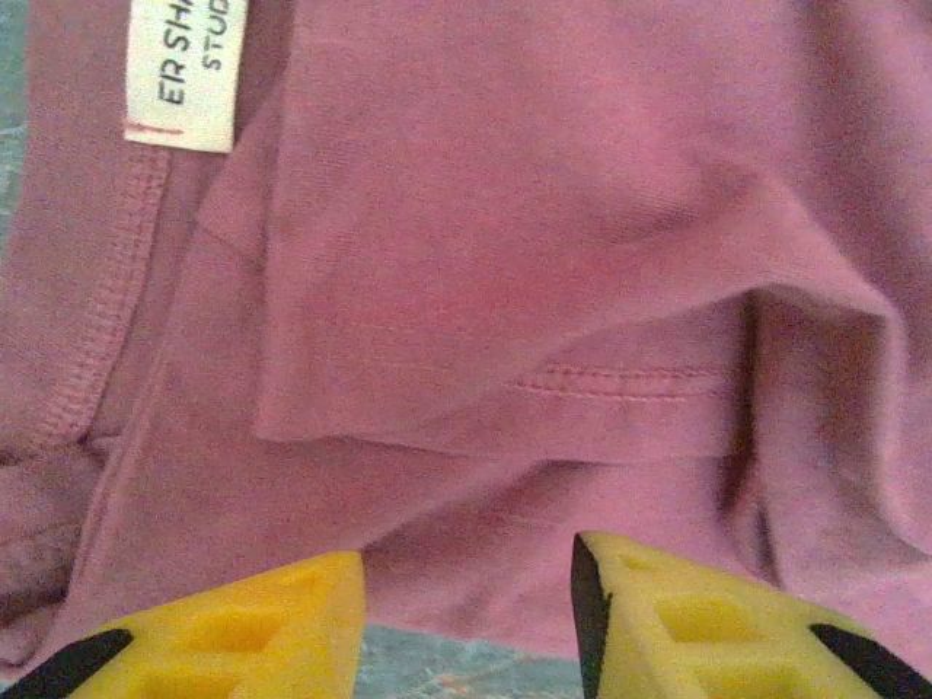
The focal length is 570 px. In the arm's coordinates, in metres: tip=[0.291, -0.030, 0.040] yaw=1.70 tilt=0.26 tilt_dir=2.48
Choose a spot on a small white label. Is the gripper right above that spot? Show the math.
Small white label: pixel (179, 73)
Spot straight below the gripper: (444, 491)
Gap right in the image ≈ -0.041 m
Gap up in the image ≈ 0.078 m
Image right, in the arm's axes = (cos(yaw), sin(yaw)) = (cos(1.70), sin(1.70)) = (-0.129, 0.992)
Image up, in the arm's axes = (-sin(yaw), cos(yaw)) = (-0.992, -0.129)
Move = gap right × image right + gap up × image up = -0.041 × (-0.129, 0.992) + 0.078 × (-0.992, -0.129) = (-0.072, -0.051) m
Target = tip + move = (0.291, -0.030) + (-0.072, -0.051) = (0.219, -0.081) m
Distance to move = √((-0.072)² + (-0.051)²) = 0.088 m
Lined up (within 0.02 m)? 0.088 ≥ 0.02, so no
